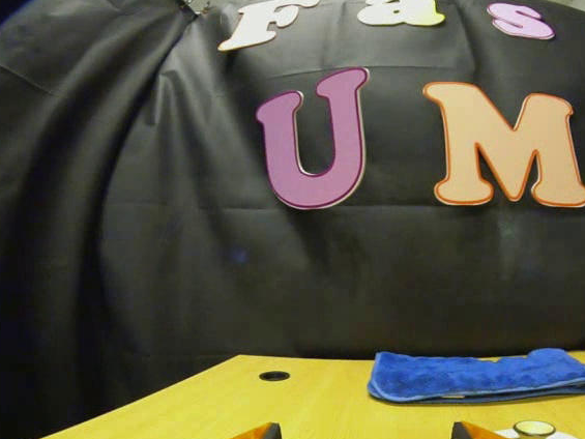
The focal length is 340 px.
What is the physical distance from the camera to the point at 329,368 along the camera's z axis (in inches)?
20.89

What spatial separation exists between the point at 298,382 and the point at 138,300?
1.336 ft

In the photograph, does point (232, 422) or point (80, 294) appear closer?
point (232, 422)

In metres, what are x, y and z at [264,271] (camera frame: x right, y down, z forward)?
(-0.058, 0.119, 0.668)

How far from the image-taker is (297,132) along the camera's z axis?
0.679m

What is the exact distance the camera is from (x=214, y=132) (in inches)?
29.24

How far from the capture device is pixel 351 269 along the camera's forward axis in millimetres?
611

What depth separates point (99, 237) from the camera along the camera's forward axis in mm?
624

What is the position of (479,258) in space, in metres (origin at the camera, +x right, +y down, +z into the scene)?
(0.339, 0.070, 0.530)

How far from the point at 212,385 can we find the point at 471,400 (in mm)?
373

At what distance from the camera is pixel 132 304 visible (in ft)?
2.108

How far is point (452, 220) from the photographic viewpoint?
1.827ft

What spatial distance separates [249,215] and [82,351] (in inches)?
18.92

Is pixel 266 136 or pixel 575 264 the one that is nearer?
pixel 575 264

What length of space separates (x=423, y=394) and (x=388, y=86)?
26.24 inches

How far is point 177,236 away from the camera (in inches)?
27.56

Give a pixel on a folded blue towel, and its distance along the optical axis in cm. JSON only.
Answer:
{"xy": [485, 374], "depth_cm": 32.4}

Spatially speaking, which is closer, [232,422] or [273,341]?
[232,422]
